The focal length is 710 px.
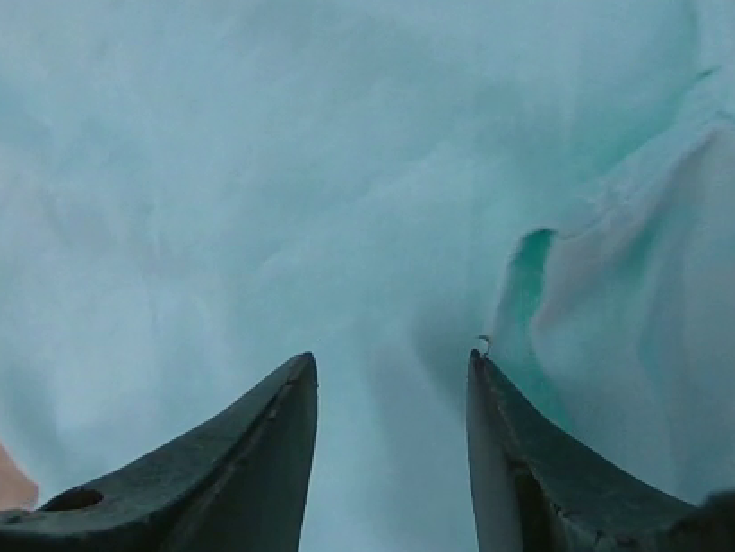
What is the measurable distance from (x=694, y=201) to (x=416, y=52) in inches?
2.58

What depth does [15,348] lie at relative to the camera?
9.54 inches

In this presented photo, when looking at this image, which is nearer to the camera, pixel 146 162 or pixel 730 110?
pixel 730 110

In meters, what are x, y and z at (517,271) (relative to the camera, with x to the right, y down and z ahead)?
(0.035, -0.001, 0.161)

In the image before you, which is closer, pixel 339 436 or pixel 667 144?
pixel 667 144

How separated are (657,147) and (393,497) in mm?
123

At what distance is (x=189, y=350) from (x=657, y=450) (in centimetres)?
13.2

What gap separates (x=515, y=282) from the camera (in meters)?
0.162

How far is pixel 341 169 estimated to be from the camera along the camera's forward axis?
169mm

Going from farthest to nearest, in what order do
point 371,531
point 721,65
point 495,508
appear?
point 371,531 > point 721,65 > point 495,508

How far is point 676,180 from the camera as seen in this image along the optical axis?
13.6 cm

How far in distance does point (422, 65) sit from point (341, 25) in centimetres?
2.0

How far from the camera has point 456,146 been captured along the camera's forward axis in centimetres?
15.6

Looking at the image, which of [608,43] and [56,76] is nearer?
[608,43]

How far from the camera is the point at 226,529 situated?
0.082m

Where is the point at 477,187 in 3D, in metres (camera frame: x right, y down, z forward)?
(0.025, -0.020, 0.158)

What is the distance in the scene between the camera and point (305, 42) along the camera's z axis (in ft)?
0.526

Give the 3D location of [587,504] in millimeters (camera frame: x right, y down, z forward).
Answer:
(23, 24, 71)

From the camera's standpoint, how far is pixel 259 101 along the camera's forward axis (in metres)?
0.171

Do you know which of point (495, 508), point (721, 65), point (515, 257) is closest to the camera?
point (495, 508)

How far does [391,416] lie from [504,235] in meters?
0.063

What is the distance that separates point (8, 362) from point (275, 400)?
0.170m

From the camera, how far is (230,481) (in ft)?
0.276
